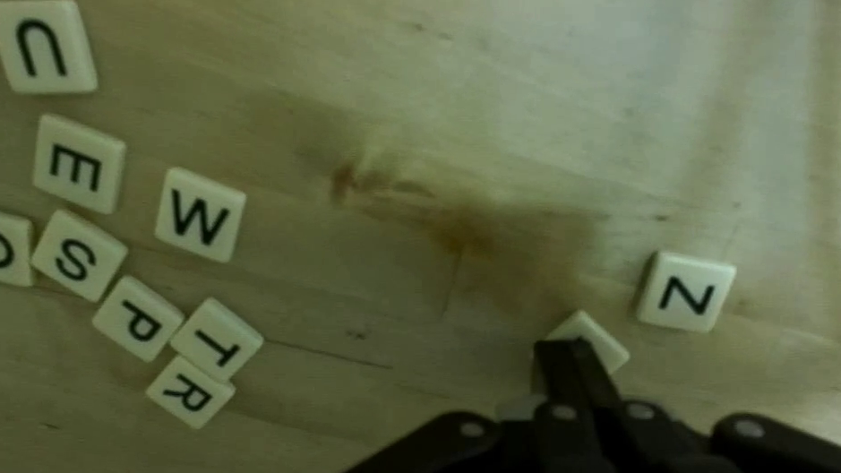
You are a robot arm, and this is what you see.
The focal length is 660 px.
Two claims: the tile near (x=203, y=204) is to the left of the block near (x=36, y=25), or the tile near (x=203, y=204) is to the right of the block near (x=36, y=25), from the camera's view. Which direction appears in the true claim: left or right? right
For a person standing opposite the camera and facing it, which side of the block near (x=36, y=25) is the tile near (x=203, y=204) on from their point of view, left or right? left
Ranking the objects by how close they appear to the image's bottom edge, closest first, does the tile near (x=203, y=204) rank above the block near (x=36, y=25)? yes
